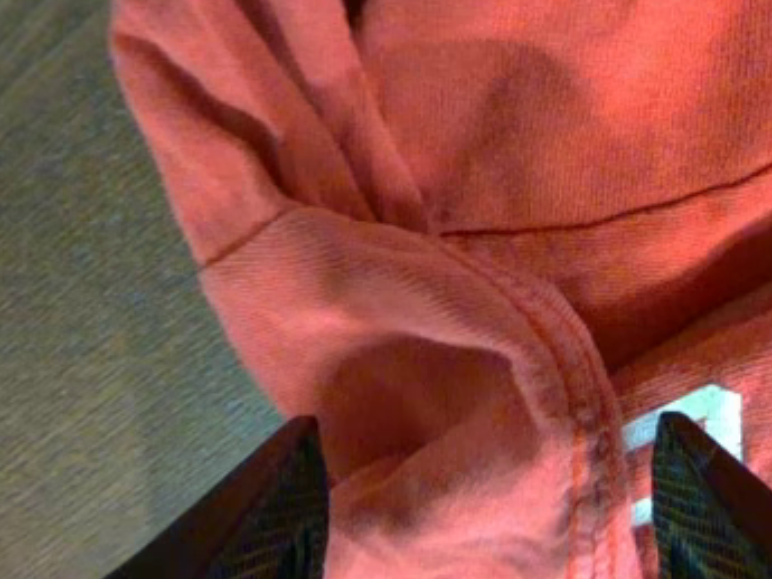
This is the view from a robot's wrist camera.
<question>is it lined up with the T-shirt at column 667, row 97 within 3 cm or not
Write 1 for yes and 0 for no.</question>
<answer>0</answer>
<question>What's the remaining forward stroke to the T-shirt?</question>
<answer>3.4 cm.</answer>
